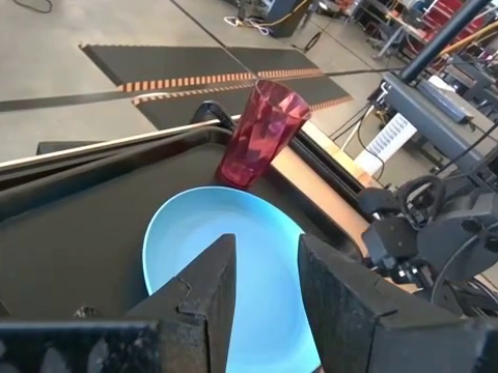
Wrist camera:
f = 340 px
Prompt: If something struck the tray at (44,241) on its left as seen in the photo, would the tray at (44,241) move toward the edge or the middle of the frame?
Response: the middle

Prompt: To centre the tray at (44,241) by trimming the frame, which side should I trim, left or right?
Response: right

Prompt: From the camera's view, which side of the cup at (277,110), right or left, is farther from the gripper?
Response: right

